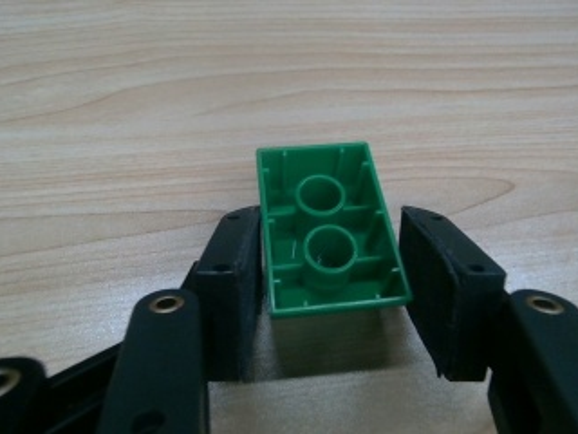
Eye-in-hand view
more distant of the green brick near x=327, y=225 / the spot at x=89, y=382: green brick near x=327, y=225
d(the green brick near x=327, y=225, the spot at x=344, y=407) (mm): 46
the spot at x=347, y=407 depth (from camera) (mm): 95
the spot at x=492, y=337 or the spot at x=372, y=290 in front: spot at x=492, y=337
